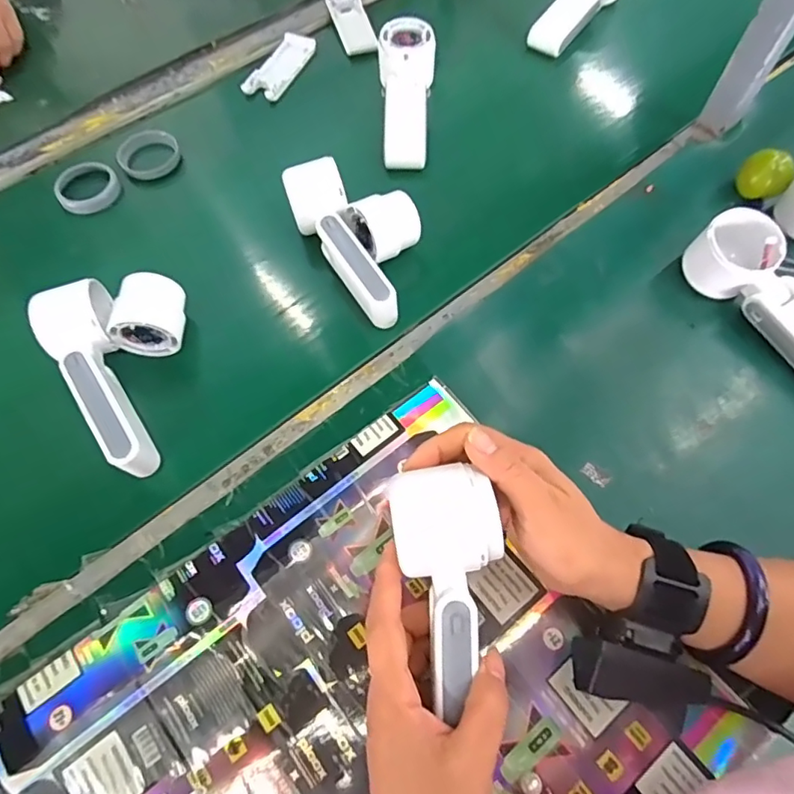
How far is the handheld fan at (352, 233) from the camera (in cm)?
47.2
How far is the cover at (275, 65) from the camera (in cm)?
60.5
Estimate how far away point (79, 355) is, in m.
0.385
